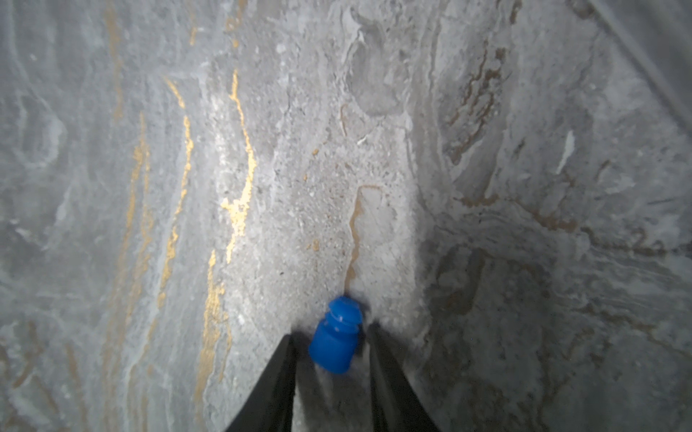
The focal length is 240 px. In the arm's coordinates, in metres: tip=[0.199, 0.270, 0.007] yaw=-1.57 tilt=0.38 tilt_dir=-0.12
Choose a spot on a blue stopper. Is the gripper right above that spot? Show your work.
Blue stopper: at (335, 339)
Where the gripper would land: (337, 349)
Offset right in the picture ≈ -0.001 m
Offset up in the picture ≈ 0.010 m
Picture right, in the arm's axes = (cos(yaw), sin(yaw)) = (cos(-1.57), sin(-1.57)) = (0.001, -1.000)
Picture up, in the arm's axes = (-sin(yaw), cos(yaw)) = (1.000, 0.001)
Move = offset right × picture right + offset up × picture up = -0.001 × (0.001, -1.000) + 0.010 × (1.000, 0.001) = (0.010, 0.001) m
New position = tip + move = (0.199, 0.270) + (0.010, 0.001) = (0.209, 0.271) m
Distance to move = √(0.010² + 0.001²) = 0.010 m
Lined up (within 0.02 m)? 0.010 < 0.02, so yes
